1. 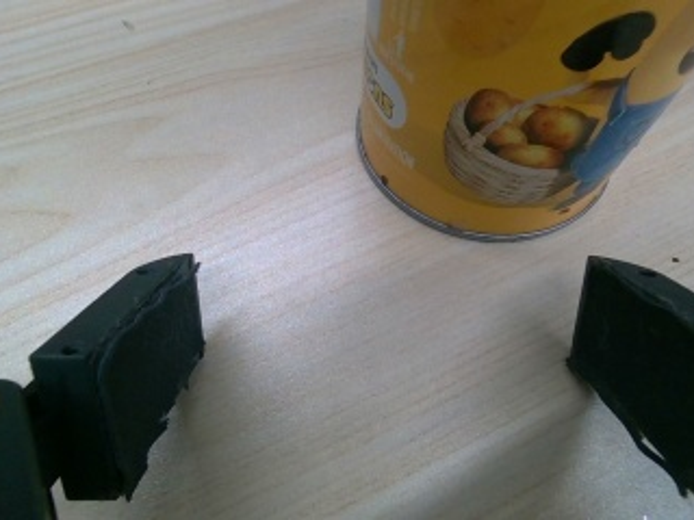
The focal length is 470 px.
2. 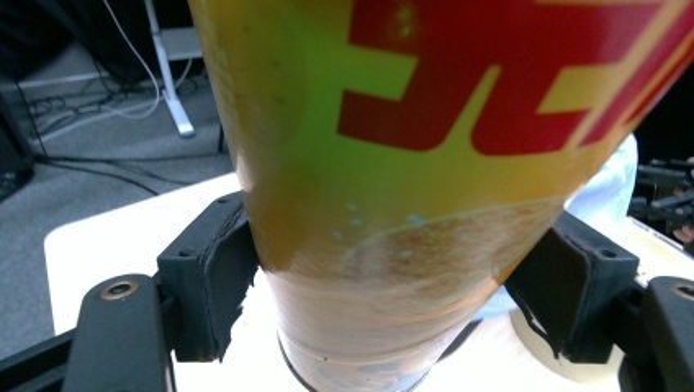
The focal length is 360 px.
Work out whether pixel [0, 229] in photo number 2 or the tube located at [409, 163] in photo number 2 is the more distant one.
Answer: Pixel [0, 229] in photo number 2.
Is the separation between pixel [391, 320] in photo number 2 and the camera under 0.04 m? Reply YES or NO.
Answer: NO.
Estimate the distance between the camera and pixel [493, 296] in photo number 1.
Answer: 0.109 m.
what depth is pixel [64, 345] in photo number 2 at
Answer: 0.060 m.
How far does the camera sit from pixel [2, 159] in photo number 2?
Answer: 1.368 m.
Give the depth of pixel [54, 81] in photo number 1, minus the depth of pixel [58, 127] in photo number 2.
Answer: -1.647 m.
